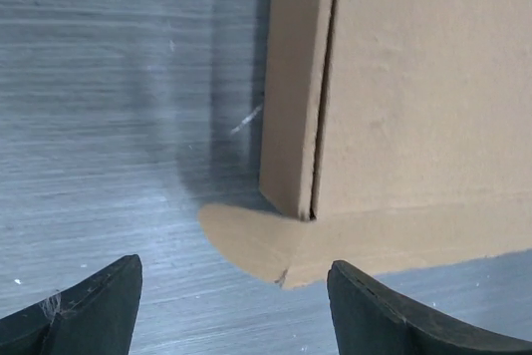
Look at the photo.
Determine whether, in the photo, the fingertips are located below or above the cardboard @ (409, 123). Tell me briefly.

The fingertips appear below the cardboard @ (409, 123) in the photo.

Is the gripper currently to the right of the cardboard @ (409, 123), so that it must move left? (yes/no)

No

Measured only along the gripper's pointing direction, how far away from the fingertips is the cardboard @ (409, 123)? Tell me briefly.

Looks like 2.8 inches.

